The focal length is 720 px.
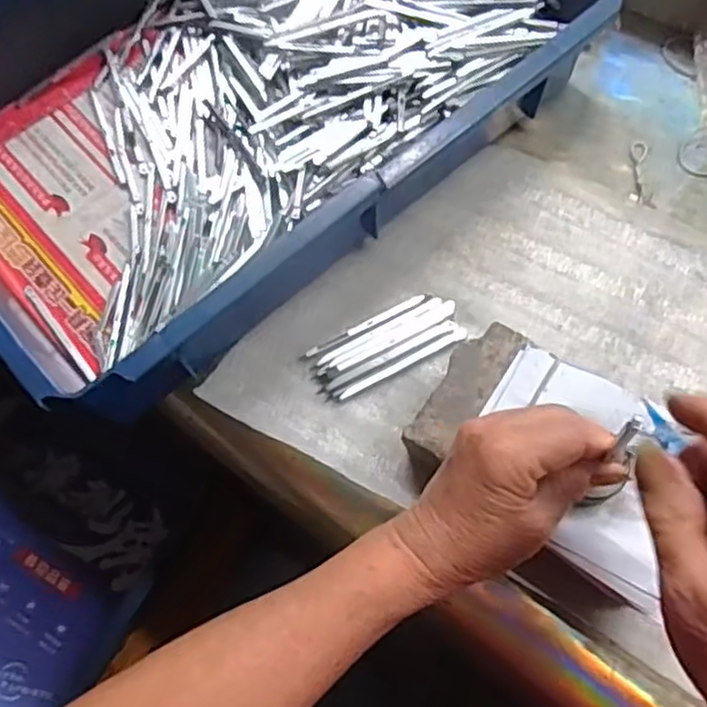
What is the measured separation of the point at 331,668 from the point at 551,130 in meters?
0.390

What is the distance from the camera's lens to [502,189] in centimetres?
49.0

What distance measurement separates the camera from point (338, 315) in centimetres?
46.5

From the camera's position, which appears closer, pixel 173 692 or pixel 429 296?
pixel 173 692

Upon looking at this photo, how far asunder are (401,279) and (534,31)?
0.644ft

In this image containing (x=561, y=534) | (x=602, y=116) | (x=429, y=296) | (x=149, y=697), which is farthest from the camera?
(x=602, y=116)

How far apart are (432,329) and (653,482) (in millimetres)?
218

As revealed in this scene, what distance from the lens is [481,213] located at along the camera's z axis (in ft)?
1.592

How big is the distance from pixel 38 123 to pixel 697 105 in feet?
1.525

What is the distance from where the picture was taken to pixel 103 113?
52.9 cm

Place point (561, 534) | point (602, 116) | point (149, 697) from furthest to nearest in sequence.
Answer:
point (602, 116)
point (561, 534)
point (149, 697)

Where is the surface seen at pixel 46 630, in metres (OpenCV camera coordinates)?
(-0.276, 0.252, 0.665)

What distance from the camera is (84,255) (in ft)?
1.620

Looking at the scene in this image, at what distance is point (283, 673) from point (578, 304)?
288 millimetres

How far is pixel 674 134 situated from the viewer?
0.502 metres

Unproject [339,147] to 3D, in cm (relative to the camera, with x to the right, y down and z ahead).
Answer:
(-0.8, -13.5, 48.4)

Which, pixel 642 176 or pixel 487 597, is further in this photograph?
pixel 642 176

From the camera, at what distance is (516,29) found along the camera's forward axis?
49.7 cm

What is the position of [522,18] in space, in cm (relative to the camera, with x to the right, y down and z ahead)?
(11.6, -22.7, 49.5)

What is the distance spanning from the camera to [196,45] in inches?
21.31

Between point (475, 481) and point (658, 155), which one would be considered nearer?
point (475, 481)

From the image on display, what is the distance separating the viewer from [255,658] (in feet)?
0.992

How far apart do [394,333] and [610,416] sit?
14.2 cm
